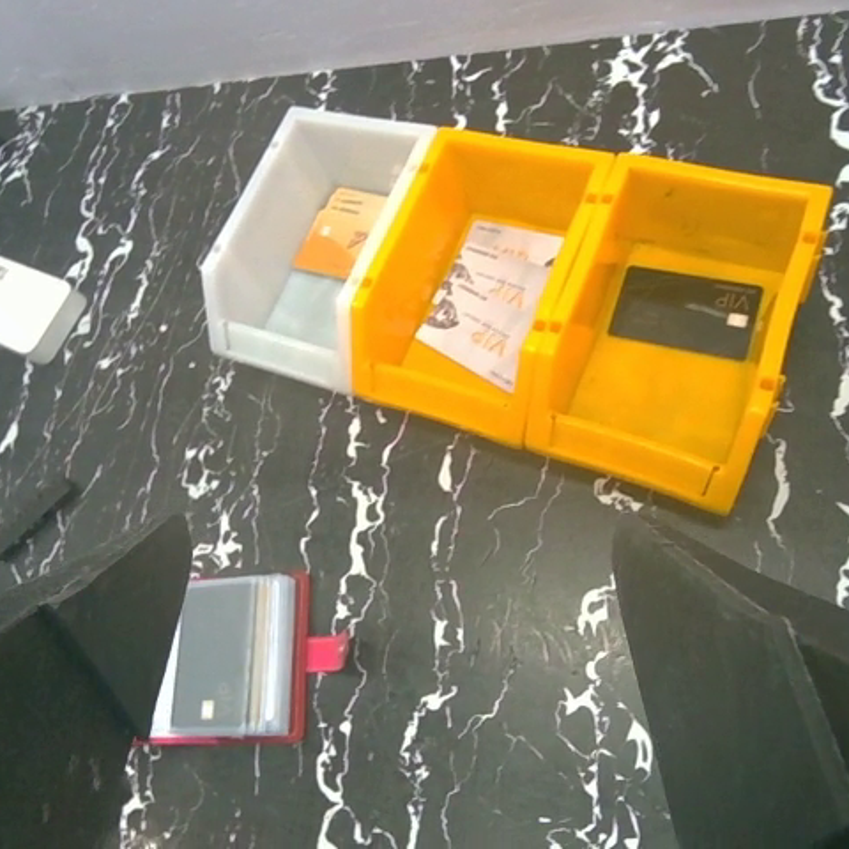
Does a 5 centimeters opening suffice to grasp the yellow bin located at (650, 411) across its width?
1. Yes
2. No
2

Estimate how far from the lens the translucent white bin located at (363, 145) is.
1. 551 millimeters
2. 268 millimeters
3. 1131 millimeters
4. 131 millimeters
1

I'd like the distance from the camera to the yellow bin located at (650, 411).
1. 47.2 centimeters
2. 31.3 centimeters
1

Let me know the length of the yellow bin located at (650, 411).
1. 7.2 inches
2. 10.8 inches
1

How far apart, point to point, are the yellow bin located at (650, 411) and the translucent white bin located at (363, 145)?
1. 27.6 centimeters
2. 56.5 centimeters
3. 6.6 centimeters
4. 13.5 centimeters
1

